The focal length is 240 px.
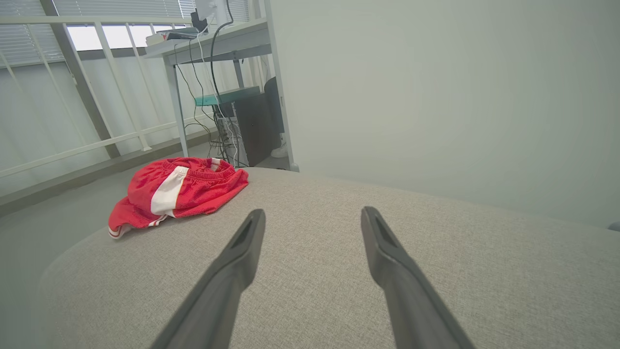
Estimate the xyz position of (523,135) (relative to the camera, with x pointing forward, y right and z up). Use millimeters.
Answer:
(538, 495, 136)

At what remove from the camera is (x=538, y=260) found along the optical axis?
262 mm

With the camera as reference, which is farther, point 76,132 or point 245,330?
point 76,132

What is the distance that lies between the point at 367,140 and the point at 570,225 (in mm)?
541

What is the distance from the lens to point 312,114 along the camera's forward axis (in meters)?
0.86

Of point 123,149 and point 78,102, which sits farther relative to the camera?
point 123,149

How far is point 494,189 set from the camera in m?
0.62

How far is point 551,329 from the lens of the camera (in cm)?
19.2

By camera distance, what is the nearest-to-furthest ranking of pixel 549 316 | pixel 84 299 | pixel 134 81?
pixel 549 316 < pixel 84 299 < pixel 134 81

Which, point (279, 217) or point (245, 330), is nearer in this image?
point (245, 330)

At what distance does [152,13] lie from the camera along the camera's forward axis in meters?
2.21

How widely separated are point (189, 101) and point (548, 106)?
289.6 cm

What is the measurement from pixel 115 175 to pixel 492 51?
2.63 m

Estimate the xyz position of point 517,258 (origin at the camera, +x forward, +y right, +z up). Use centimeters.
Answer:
(26.8, 23.9, -7.4)

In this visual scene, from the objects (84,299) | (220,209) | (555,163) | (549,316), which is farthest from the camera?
(555,163)

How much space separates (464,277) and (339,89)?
663mm

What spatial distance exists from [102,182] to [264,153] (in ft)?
4.57

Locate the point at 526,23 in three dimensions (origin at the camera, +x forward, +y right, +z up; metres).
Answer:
(0.456, 0.438, 0.346)

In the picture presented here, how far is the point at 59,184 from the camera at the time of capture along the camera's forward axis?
184.4 cm

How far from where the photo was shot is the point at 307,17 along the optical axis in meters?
0.71

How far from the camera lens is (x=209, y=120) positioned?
2599mm

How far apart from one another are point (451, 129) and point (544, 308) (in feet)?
1.71

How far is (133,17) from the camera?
2.05 meters
